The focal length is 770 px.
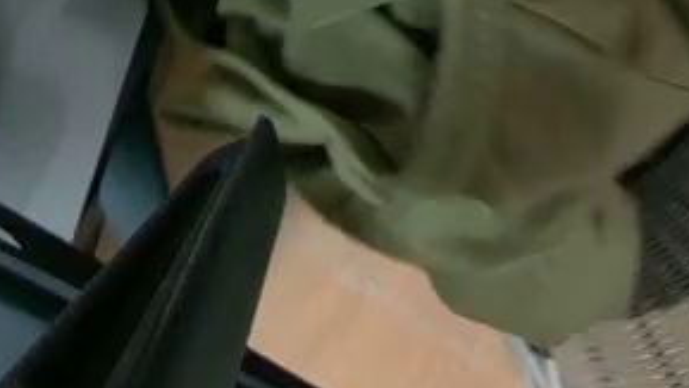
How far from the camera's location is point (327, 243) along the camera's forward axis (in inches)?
27.70

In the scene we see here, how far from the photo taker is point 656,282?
431mm

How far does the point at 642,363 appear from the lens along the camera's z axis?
0.382 metres

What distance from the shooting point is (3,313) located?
208mm

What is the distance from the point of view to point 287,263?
706 mm

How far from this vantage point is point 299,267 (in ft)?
2.310

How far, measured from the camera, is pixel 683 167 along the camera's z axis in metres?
0.504

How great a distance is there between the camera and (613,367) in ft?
1.265
